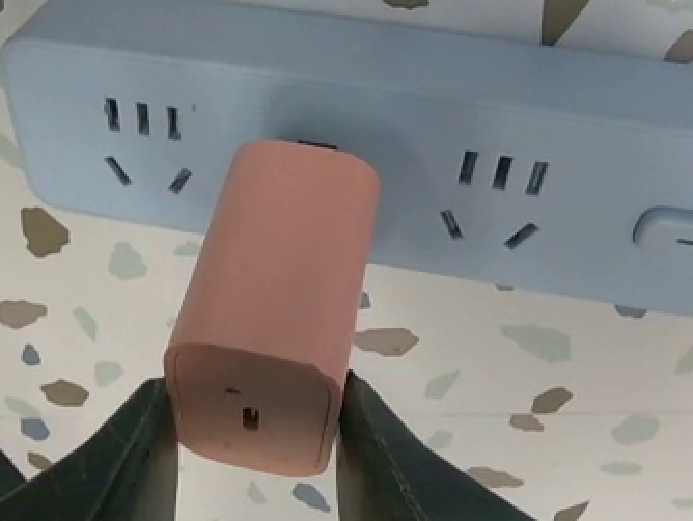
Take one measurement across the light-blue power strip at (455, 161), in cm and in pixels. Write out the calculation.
True span ≈ 4.7 cm
Edges: (440, 272), (473, 36)
Apparent span = √((473 - 440)² + (272 - 36)²) = 238 px
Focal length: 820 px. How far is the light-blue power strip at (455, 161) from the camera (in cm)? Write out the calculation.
Distance = focal length × true span / apparent span = 820 × 4.7 / 238 = 16.2 cm
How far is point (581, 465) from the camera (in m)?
0.254
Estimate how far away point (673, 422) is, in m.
0.230
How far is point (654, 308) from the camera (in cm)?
16.6
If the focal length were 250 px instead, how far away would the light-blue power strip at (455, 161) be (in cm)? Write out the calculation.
Distance = focal length × true span / apparent span = 250 × 4.7 / 238 = 4.9 cm
